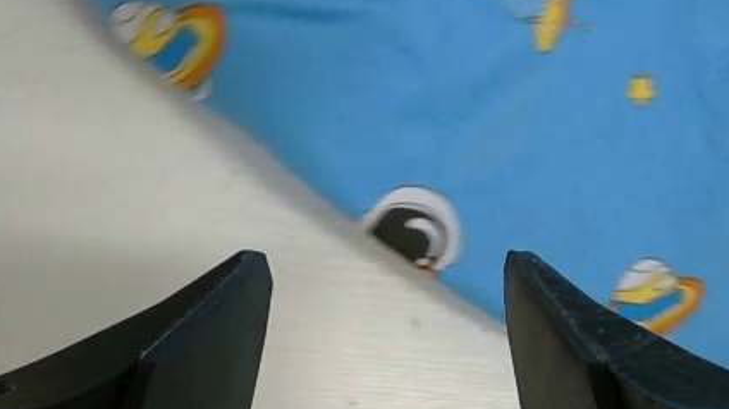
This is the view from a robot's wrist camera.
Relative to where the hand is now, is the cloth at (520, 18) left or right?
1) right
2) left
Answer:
1
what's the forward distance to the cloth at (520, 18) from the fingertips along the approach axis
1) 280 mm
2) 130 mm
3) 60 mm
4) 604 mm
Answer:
2
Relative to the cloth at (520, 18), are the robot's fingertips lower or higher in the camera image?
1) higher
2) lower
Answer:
2
